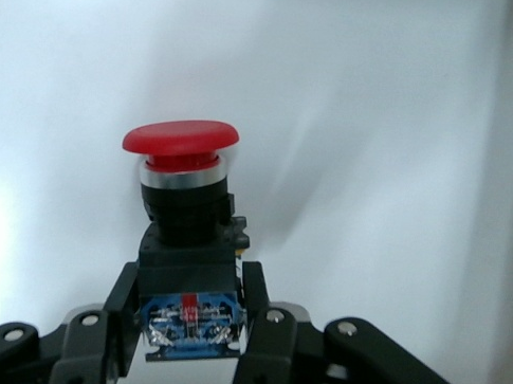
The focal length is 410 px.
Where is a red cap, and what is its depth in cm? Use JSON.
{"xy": [181, 143], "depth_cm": 13.3}
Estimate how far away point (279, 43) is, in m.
0.188
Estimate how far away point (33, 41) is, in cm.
18.3
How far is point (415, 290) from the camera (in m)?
0.215
